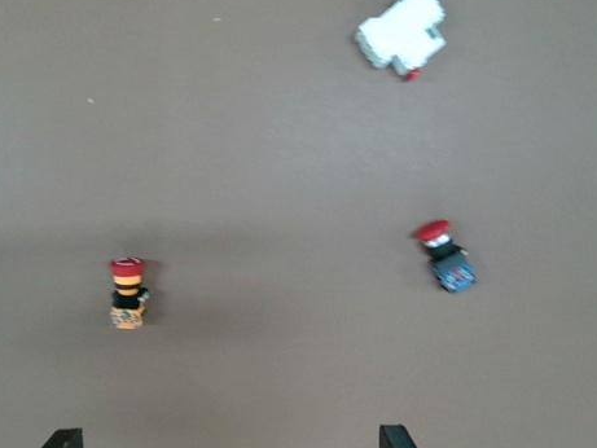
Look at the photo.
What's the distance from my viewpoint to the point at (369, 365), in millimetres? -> Around 597 millimetres.
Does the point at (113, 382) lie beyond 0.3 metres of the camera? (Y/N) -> Y.
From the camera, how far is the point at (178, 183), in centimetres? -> Around 56.8 centimetres.
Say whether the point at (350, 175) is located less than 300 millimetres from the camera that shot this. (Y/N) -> N.
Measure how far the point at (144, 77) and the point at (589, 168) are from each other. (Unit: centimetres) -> Around 50.7 centimetres.
